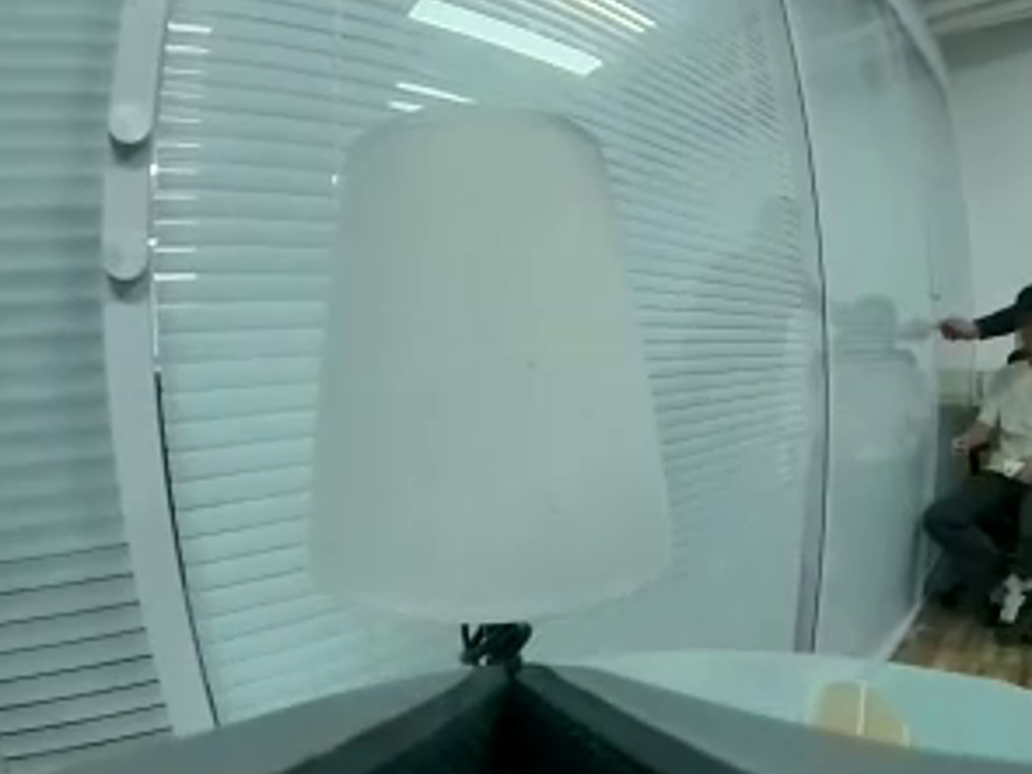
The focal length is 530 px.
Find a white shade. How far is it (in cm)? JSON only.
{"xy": [488, 457], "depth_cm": 15.7}
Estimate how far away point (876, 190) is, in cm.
117.7
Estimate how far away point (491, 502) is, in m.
0.16
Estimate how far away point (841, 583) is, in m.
1.11
